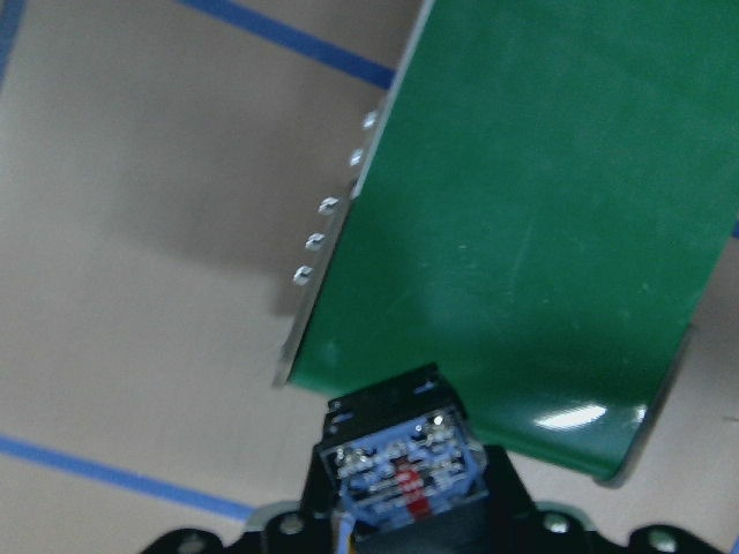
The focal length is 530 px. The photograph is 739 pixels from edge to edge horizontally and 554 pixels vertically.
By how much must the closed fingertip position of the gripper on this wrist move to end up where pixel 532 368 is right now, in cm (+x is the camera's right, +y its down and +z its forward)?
(5.3, -2.1, 5.9)

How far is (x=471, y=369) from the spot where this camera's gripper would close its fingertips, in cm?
6.6

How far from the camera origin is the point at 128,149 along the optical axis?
0.259 meters

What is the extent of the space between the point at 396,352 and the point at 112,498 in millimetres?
187

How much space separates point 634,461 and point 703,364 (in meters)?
0.111

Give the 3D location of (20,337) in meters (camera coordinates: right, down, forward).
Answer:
(-0.178, 0.031, 0.267)

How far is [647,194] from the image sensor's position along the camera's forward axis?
21.1 centimetres

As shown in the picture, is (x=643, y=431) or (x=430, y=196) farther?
(x=643, y=431)

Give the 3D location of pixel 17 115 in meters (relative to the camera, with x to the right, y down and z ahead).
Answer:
(-0.169, -0.076, 0.251)

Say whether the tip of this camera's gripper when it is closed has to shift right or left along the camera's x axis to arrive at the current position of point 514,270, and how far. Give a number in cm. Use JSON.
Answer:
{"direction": "right", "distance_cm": 4.3}

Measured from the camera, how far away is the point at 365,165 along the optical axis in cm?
20.0

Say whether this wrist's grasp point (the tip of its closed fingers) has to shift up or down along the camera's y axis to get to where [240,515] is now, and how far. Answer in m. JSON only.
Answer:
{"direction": "down", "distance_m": 0.073}

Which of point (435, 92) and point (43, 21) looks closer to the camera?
point (435, 92)

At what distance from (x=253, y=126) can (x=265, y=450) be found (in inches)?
6.70

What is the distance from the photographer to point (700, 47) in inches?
7.99

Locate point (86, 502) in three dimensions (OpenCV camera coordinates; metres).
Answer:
(-0.154, 0.121, 0.284)

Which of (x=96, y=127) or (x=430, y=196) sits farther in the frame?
(x=96, y=127)

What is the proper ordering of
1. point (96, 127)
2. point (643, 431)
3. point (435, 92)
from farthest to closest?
1. point (96, 127)
2. point (643, 431)
3. point (435, 92)

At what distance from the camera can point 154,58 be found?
25.3 cm

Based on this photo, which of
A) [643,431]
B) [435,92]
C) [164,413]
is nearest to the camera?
[435,92]

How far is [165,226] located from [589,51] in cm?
20.5

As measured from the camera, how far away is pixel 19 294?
0.865 ft

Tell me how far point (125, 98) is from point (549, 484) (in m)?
0.306

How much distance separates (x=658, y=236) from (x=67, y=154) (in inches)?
10.57

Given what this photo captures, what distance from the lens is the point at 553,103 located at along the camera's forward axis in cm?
20.2

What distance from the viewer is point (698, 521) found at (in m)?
0.323

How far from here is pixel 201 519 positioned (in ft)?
0.957
